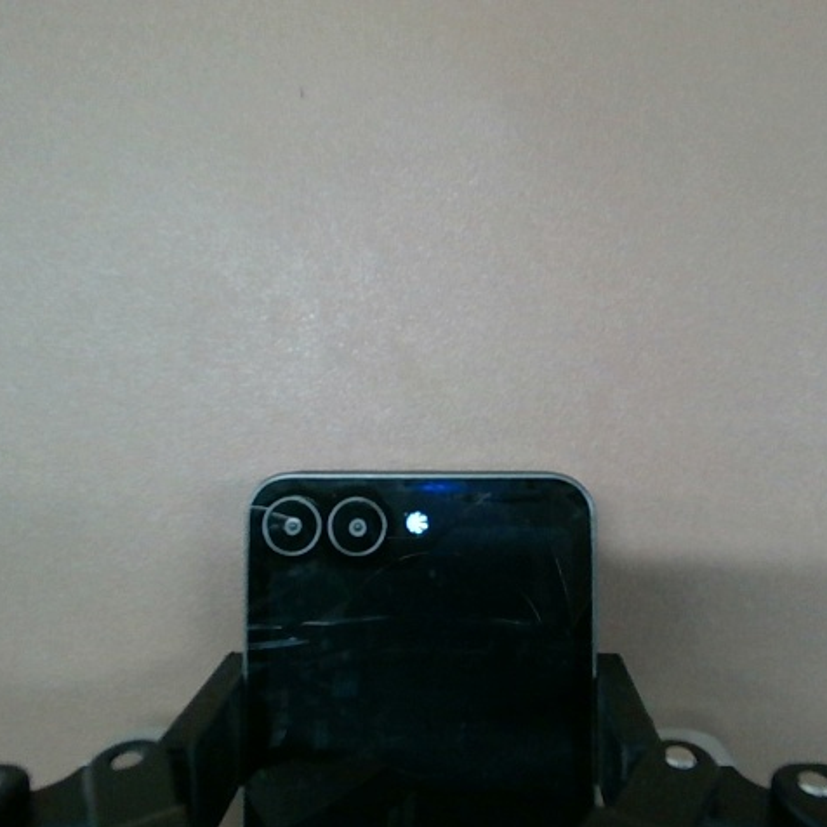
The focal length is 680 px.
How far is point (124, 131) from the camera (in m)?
0.171
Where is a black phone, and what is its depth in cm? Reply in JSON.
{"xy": [419, 641], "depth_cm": 13.2}
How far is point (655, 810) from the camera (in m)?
0.093
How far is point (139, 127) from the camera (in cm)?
17.1
